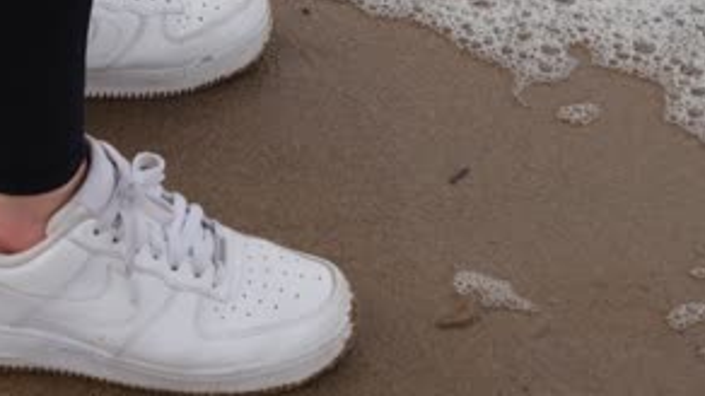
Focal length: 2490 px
Please report the distance between the lens and the shoe sole at (225, 73).
1: 6 ft 2: 10 ft 3: 16 ft 4: 27 ft
Answer:
1
